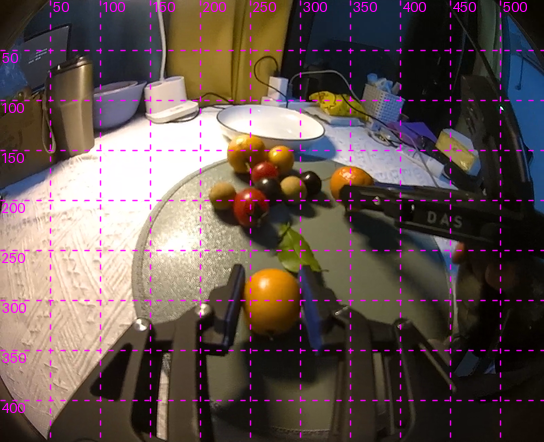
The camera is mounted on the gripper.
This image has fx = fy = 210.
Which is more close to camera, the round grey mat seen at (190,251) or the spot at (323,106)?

round grey mat seen at (190,251)

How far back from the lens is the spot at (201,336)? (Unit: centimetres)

6.7

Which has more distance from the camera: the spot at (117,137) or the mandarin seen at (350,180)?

spot at (117,137)

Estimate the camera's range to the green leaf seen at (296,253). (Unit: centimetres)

15.9

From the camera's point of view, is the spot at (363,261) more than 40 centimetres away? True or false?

False

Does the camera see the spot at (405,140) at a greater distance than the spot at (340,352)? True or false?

True

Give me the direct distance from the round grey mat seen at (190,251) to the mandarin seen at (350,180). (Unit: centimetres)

14.3

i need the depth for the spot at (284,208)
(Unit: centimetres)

19.9

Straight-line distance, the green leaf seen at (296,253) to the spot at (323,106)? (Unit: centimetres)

41.2

